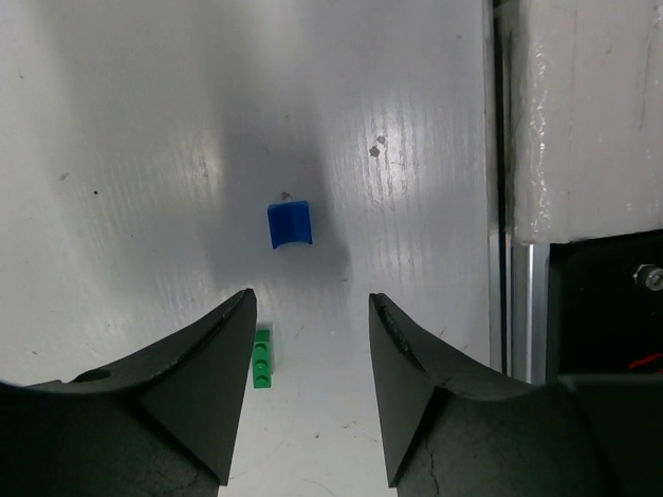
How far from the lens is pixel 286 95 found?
15.3cm

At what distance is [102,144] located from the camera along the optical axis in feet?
0.50

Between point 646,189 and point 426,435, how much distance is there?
0.546ft

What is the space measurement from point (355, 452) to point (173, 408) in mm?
162

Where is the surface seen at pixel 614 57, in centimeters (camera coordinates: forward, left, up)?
(15.5, -10.6, 7.1)

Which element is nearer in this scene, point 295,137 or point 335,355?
point 295,137

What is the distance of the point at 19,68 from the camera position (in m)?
0.14

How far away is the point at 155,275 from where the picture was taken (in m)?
0.17

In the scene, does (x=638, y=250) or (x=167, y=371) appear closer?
(x=167, y=371)

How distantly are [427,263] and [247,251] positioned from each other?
77mm

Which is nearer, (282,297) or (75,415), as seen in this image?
(75,415)

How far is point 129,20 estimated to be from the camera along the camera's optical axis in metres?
0.14

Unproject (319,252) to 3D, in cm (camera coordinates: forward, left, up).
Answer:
(17.4, 0.5, -0.2)

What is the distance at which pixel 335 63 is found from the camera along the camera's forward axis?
0.15m

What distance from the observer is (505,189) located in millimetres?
175

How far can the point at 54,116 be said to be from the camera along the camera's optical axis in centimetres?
14.7

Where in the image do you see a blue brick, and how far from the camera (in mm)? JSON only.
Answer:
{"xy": [289, 223], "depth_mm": 164}

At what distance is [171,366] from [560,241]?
0.16 metres
